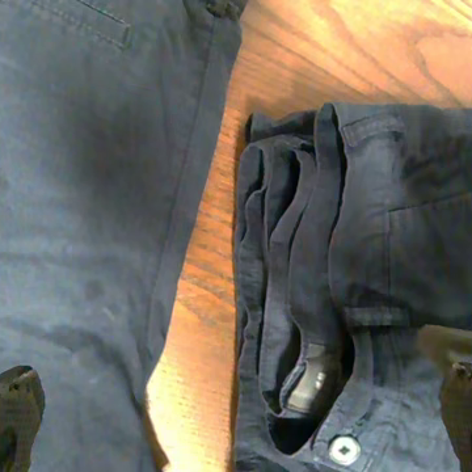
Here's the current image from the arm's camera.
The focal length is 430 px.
fingertip distance (the button at <346, 450>):
0.181m.
the garment at <404, 231> observed depth:
0.251m.
the garment at <404, 231> left or right of hand:
Right.
